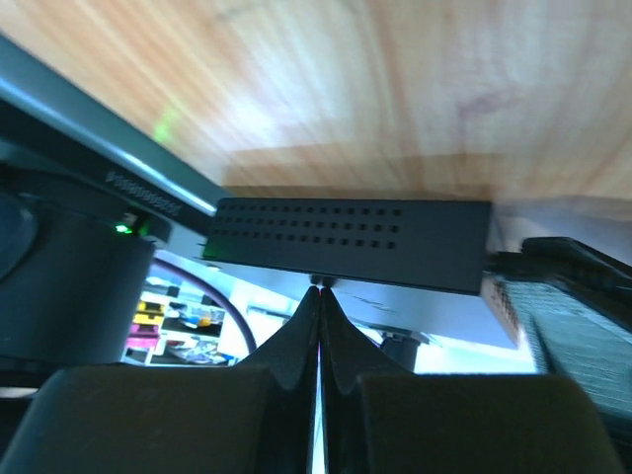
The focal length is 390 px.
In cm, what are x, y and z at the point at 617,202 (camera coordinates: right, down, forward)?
(6.7, -0.8, 8.7)

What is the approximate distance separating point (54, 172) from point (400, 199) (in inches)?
4.52

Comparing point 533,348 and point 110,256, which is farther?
point 110,256

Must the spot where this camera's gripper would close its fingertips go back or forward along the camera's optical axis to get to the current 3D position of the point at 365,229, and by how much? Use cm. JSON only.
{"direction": "back", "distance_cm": 2.5}

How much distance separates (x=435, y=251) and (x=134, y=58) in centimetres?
8.7

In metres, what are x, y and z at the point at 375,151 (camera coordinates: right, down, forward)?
(0.012, -0.020, 0.089)

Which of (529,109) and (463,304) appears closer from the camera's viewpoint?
(529,109)

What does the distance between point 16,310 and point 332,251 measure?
0.341 feet

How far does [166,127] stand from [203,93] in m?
0.026

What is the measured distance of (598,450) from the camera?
2.8cm

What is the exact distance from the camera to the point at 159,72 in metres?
0.077

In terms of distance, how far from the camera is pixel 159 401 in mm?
31

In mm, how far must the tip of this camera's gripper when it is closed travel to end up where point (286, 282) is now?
22

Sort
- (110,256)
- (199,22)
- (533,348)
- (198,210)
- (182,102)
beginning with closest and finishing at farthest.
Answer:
(199,22), (182,102), (533,348), (110,256), (198,210)

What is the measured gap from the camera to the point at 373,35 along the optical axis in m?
0.056

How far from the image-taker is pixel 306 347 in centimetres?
8.6

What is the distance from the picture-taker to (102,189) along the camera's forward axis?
134mm

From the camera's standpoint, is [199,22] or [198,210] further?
[198,210]

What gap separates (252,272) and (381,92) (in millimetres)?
105

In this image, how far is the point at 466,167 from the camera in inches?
3.41

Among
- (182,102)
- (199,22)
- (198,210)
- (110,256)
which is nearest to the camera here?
(199,22)

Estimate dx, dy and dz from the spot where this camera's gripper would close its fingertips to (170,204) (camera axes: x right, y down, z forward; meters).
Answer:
(-0.062, -0.035, 0.009)

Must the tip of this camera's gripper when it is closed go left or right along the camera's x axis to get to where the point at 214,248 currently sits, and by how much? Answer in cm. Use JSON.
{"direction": "left", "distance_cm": 4.2}

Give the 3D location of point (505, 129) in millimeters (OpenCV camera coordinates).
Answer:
(33, -20, 70)

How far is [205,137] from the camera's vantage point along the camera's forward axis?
0.333 feet

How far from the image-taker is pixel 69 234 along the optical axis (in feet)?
0.433

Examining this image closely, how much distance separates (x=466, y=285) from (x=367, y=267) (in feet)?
0.099
